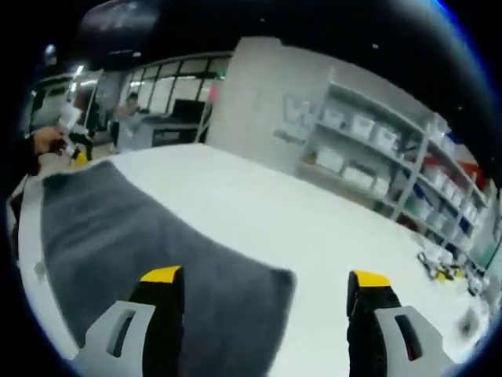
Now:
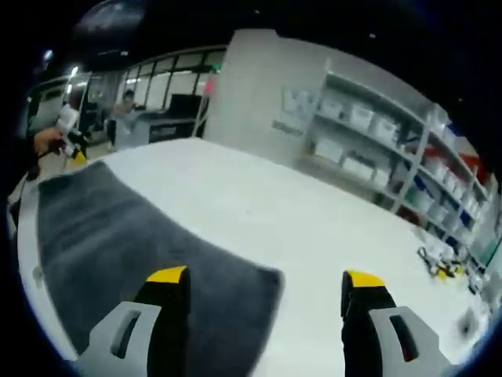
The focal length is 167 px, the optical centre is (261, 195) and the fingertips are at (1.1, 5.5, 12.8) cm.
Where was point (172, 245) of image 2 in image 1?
[185, 246]
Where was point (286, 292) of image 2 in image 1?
[297, 292]
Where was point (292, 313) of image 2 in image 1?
[303, 314]
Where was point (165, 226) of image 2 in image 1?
[176, 227]
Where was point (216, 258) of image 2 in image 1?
[228, 258]
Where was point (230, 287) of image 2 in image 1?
[243, 286]
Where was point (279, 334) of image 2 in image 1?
[291, 334]
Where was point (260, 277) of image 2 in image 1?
[273, 277]
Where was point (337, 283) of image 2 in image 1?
[344, 283]
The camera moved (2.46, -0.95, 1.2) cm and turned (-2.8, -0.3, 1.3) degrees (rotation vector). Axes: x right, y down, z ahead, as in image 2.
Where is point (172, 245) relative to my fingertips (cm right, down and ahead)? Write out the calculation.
In image 1: (185, 246)
Lens distortion: too large to triangulate
Estimated depth ≈ 26.2 cm
Right of the camera ≈ -15.9 cm
Down from the camera ≈ 8.9 cm
Offset = (right, down, depth) - fingertips = (-15.9, 8.9, 26.2) - (1.1, 5.5, 12.8) = (-17.0, 3.4, 13.4) cm
Would the fingertips close on that exact spot? no
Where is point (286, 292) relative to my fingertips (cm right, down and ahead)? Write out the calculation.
In image 1: (297, 292)
Lens distortion: too large to triangulate
Estimated depth ≈ 24.9 cm
Right of the camera ≈ 4.3 cm
Down from the camera ≈ 16.5 cm
Offset = (right, down, depth) - fingertips = (4.3, 16.5, 24.9) - (1.1, 5.5, 12.8) = (3.2, 11.0, 12.1) cm
Would the fingertips close on that exact spot? no
